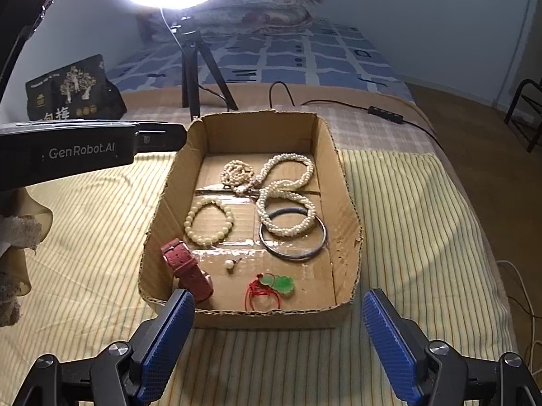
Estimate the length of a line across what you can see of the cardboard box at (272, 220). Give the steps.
Actual size ~ 18.6 cm
Edges: (154, 215), (360, 224)
Apparent size = sqrt((360 - 154)**2 + (224 - 215)**2) = 206 px
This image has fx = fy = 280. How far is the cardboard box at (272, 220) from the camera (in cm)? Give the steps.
Distance = focal length * actual size / apparent size = 280 * 18.6 / 206 = 25.3 cm
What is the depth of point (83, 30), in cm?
59.2
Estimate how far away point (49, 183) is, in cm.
35.4
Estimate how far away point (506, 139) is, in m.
1.156
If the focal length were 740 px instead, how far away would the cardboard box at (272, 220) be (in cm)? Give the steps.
Distance = focal length * actual size / apparent size = 740 * 18.6 / 206 = 66.8 cm
